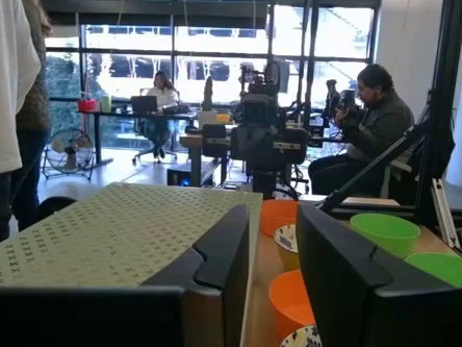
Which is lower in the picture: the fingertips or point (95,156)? The fingertips are lower in the picture.
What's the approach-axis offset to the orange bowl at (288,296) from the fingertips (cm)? About 24.7 cm.
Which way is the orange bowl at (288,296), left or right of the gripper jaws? That's right.
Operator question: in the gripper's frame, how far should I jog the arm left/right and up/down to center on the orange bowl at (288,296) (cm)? It's 4.6 cm to the right and 24.9 cm down.
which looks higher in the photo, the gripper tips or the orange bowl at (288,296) The gripper tips are higher in the photo.
